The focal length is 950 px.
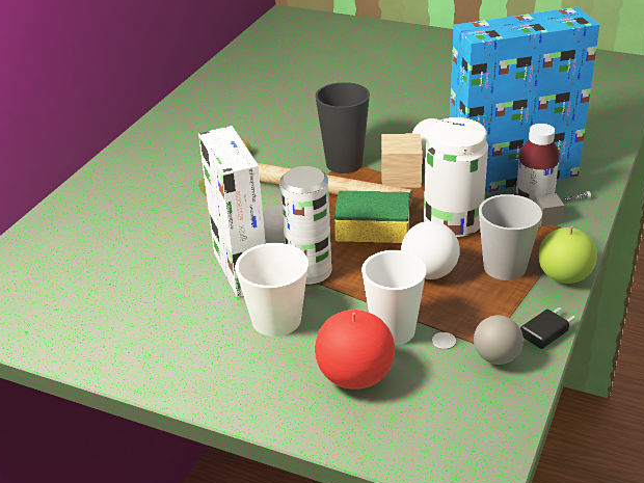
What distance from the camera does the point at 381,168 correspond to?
1.290 m

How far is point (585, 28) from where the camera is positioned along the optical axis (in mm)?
1141

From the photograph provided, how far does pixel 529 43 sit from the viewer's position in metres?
1.133

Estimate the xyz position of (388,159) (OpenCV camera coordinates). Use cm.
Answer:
(8.7, -10.7, 123.7)

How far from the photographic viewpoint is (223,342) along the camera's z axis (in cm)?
103.0

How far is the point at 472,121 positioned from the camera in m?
1.129

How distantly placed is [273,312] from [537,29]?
18.48 inches

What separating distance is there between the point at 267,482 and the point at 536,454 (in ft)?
3.428

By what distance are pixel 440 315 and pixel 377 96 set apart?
529mm

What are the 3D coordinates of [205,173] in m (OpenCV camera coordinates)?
(-0.133, -0.077, 1.083)

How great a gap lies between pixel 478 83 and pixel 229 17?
2.071 ft

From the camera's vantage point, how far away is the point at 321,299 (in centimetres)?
108.2

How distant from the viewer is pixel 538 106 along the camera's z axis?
118.9 centimetres

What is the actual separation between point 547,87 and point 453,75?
0.117 meters

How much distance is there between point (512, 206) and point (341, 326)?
0.289m

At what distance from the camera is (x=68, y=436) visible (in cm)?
145.0

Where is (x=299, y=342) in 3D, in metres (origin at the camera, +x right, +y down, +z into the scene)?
(-0.024, 0.109, 1.025)

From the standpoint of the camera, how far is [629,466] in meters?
1.846
